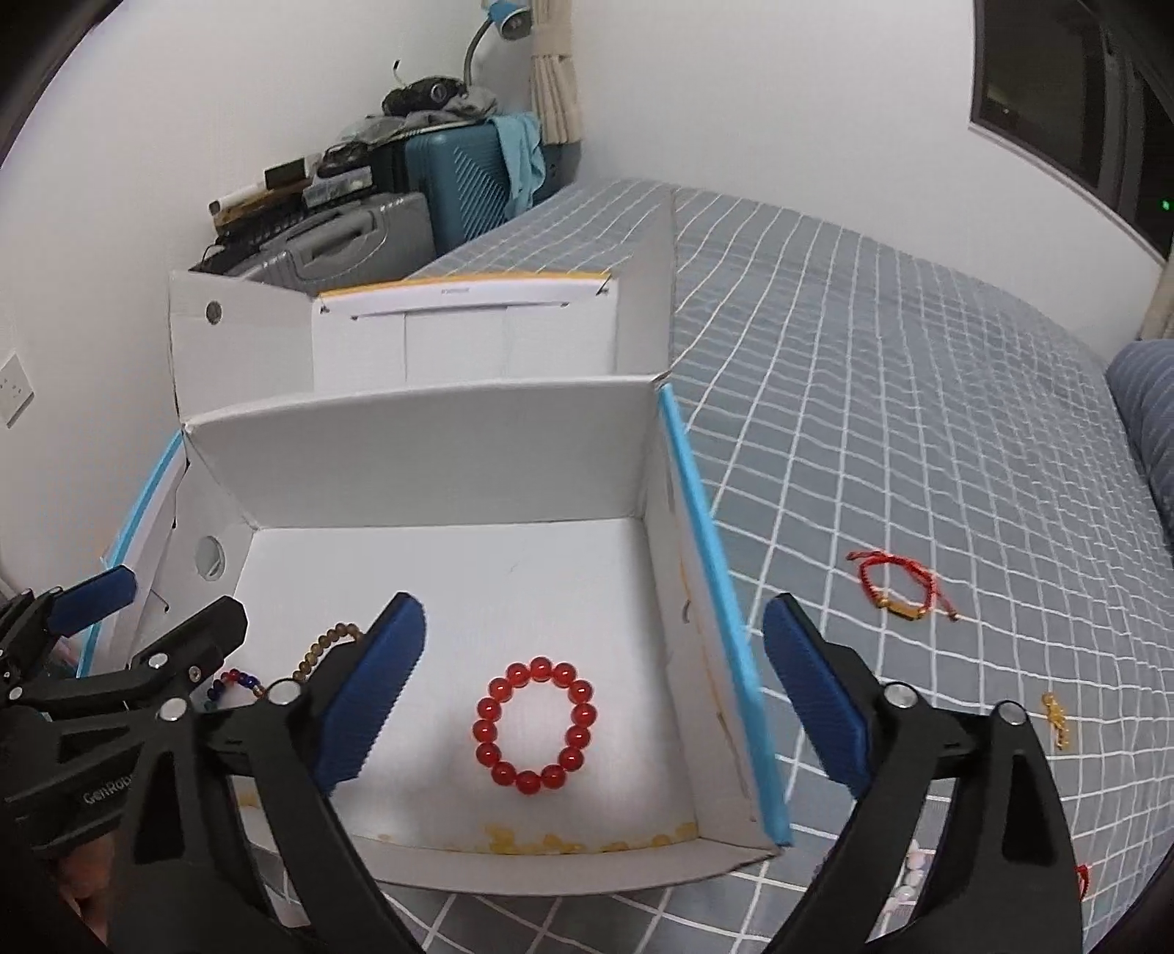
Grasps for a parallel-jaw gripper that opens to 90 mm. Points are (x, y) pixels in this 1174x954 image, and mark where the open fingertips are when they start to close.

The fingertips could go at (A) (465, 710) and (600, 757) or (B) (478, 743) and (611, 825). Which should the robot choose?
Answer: A

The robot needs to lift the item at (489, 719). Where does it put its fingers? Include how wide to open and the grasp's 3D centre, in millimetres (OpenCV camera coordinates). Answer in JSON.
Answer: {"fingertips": [[470, 693], [604, 760]], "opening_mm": 85, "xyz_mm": [-36, 137, 220]}

